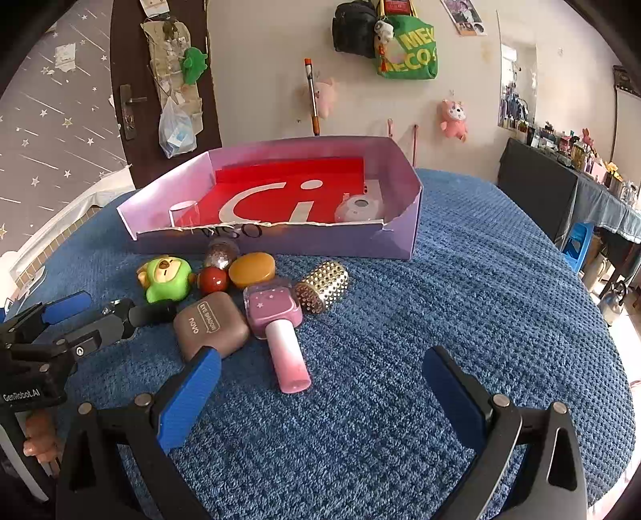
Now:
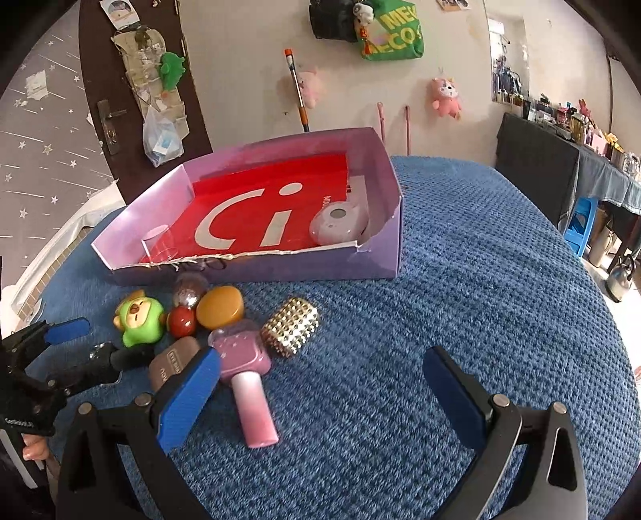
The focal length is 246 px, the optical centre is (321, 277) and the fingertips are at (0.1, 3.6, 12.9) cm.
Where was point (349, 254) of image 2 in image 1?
[374, 231]
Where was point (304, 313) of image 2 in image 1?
[337, 273]
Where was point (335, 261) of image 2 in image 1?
[361, 238]
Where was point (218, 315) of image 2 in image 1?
[253, 274]
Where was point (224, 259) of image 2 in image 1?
[263, 226]
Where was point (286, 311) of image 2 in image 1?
[321, 270]
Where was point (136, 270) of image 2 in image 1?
[165, 234]
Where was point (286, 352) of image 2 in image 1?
[317, 307]
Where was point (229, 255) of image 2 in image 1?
[267, 223]
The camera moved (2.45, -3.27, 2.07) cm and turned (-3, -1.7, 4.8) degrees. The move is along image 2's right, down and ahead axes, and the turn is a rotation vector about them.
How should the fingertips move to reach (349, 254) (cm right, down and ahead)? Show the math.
Same point in image 1: (374, 231)
Lens distortion: small
With the camera's turn undone = (374, 231) rotated by (3, 1.7, -4.8) degrees = (378, 212)
Disparity in y = 212 - 254 = -42 px
Pixels from centre = 212 - 277 = -65 px
Depth = (focal length · move down - pixels from centre · move ahead) / disparity = (246 · (-3.27) - (-65) · 2.07) / (-42) = (-804.42 - (-134.55)) / (-42) = -669.87 / (-42) = 15.9 cm
Right of the camera = (x - centre x) · depth / focal length = (349 - 321) · 15.9 / 246 = 1.8 cm
Down from the camera = (y - centre y) · depth / focal length = (254 - 277) · 15.9 / 246 = -1.5 cm
From the fingertips = (right, down, depth) - fingertips = (1.8, -1.5, 15.9) - (0.1, 3.6, 12.9) = (1.7, -5.1, 3.0) cm
Is that point where the fingertips would close? no
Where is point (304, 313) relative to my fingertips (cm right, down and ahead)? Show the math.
Same point in image 1: (337, 273)
Lens distortion: small
With the camera's turn undone = (337, 273) rotated by (3, 1.7, -4.8) degrees = (343, 258)
Disparity in y = 258 - 313 = -55 px
Pixels from centre = 258 - 277 = -19 px
Depth = (focal length · move down - pixels from centre · move ahead) / disparity = (246 · (-3.27) - (-19) · 2.07) / (-55) = (-804.42 - (-39.33)) / (-55) = -765.09 / (-55) = 13.9 cm
Right of the camera = (x - centre x) · depth / focal length = (304 - 321) · 13.9 / 246 = -1.0 cm
Down from the camera = (y - centre y) · depth / focal length = (313 - 277) · 13.9 / 246 = 2.0 cm
From the fingertips = (right, down, depth) - fingertips = (-1.0, 2.0, 13.9) - (0.1, 3.6, 12.9) = (-1.1, -1.6, 1.0) cm
Is that point where the fingertips would close? maybe
